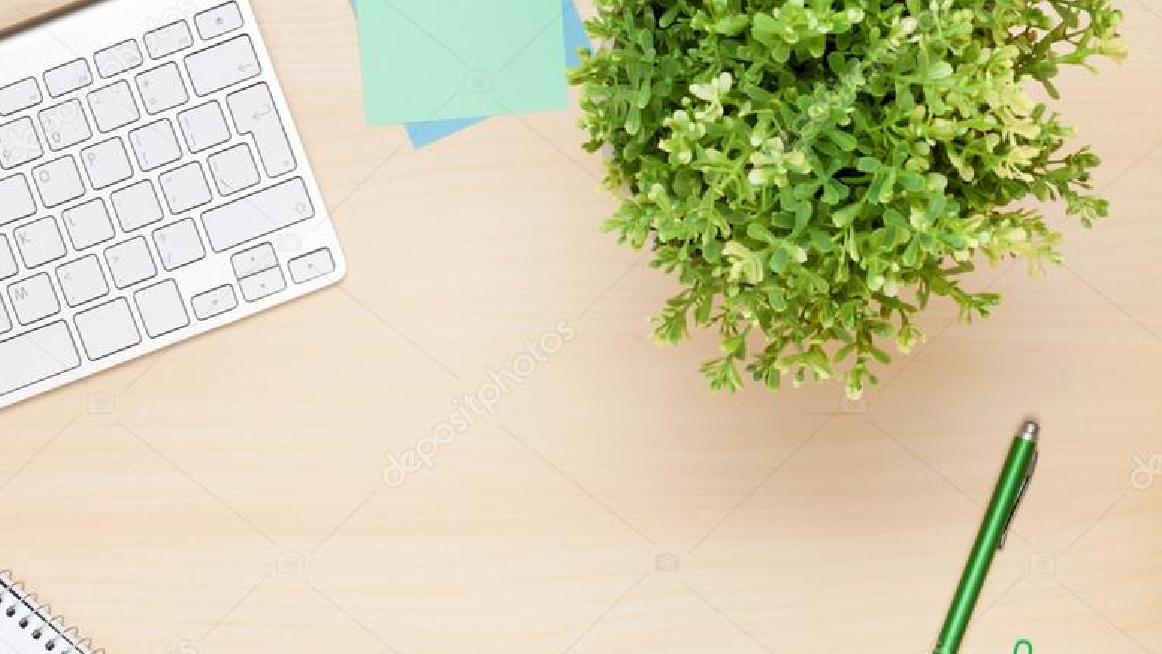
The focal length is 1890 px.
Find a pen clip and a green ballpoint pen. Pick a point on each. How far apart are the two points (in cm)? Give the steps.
Pen clip: pixel (1019, 499), depth: about 71.8 cm
Green ballpoint pen: pixel (973, 577), depth: about 71.4 cm
Offset across the image: about 3.5 cm
Depth offset = 71.8 - 71.4 = 0.4 cm
Distance = sqrt(offset across the image^2 + depth offset^2) = sqrt(3.5^2 + 0.4^2) = 3.5 cm
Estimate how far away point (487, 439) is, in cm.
72.3
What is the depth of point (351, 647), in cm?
72.6
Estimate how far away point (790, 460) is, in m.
0.724
